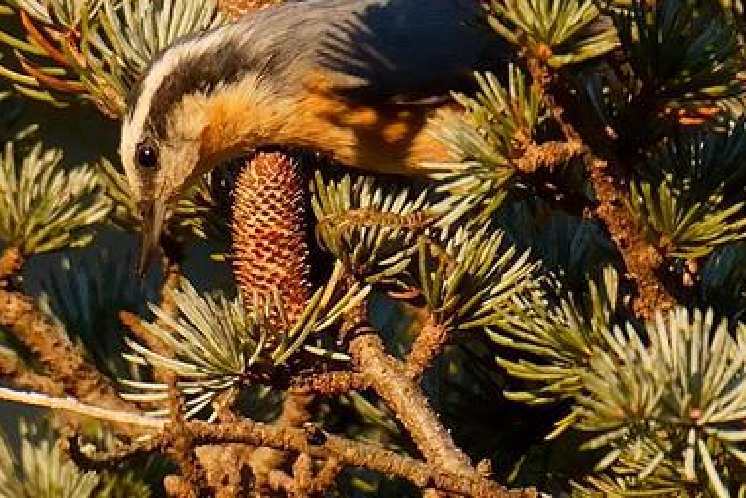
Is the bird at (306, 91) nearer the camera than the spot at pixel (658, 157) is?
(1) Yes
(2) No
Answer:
(2) No
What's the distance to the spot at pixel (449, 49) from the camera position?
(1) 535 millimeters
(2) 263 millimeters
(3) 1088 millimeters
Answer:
(1) 535 millimeters
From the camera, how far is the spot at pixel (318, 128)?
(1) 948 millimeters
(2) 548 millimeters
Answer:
(2) 548 millimeters
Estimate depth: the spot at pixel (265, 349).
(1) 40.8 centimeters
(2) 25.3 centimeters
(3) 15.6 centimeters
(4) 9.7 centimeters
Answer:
(1) 40.8 centimeters
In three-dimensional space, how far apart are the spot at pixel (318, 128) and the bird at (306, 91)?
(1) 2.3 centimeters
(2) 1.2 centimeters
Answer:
(1) 2.3 centimeters
